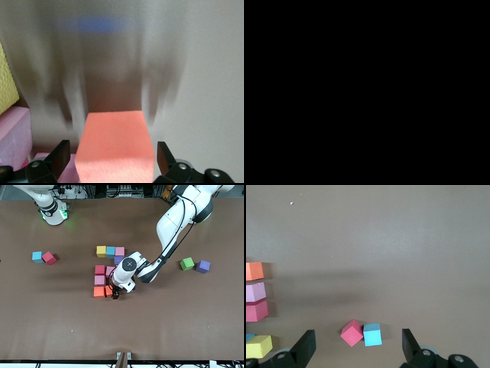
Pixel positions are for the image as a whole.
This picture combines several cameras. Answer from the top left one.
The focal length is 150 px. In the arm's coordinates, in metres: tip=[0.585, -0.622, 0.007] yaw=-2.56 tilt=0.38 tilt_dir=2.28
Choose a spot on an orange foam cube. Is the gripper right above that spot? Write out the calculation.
Orange foam cube: pixel (114, 147)
Spot straight below the gripper: (113, 138)
Offset right in the image: about 0.002 m
Offset up in the image: about 0.039 m, after correcting for the viewing angle (in raw pixels, the point is below the landing spot)
Image right, in the arm's axes = (cos(yaw), sin(yaw)) = (cos(-2.56), sin(-2.56)) = (-0.836, -0.549)
Image up, in the arm's axes = (-sin(yaw), cos(yaw)) = (0.549, -0.836)
Move = offset right * image right + offset up * image up = 0.002 * (-0.836, -0.549) + 0.039 * (0.549, -0.836) = (0.020, -0.034) m
New position = tip + move = (0.585, -0.622) + (0.020, -0.034) = (0.605, -0.656) m
Distance to move = sqrt(0.020^2 + (-0.034)^2) = 0.039 m
Lined up (within 0.02 m)? 0.039 >= 0.02, so no
